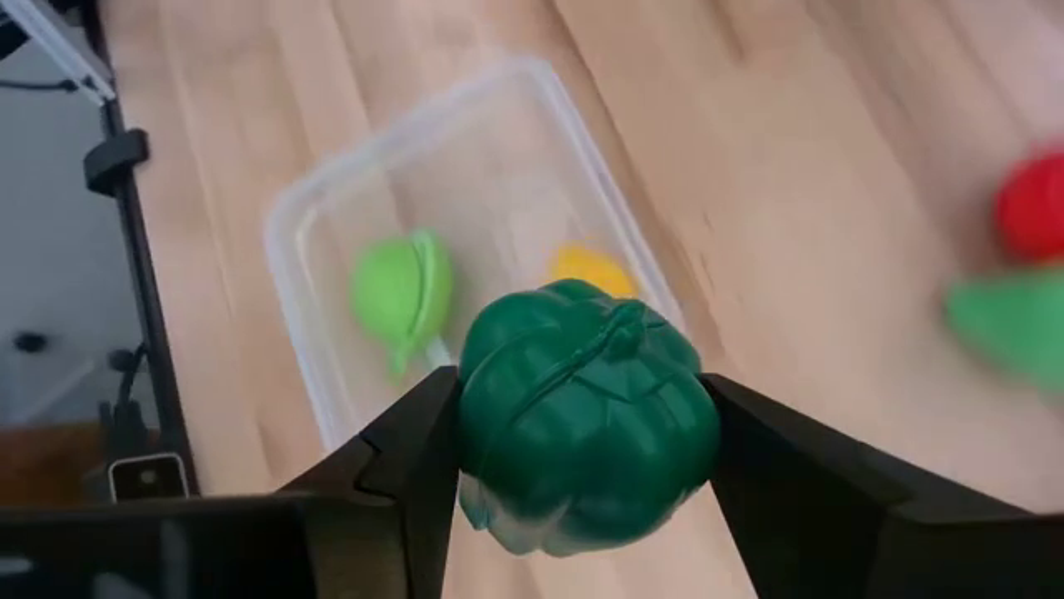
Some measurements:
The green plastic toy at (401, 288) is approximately 2.2 inches in width.
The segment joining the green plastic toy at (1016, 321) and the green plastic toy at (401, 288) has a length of 10.5 inches.
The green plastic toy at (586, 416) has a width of 1.7 inches.
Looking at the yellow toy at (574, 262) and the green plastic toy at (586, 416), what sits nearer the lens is the green plastic toy.
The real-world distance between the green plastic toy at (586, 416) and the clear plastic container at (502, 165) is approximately 10.2 inches.
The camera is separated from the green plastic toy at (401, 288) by 11.1 inches.
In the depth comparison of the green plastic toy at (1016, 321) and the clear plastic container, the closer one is the green plastic toy.
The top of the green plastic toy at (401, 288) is 1.7 inches above the table.
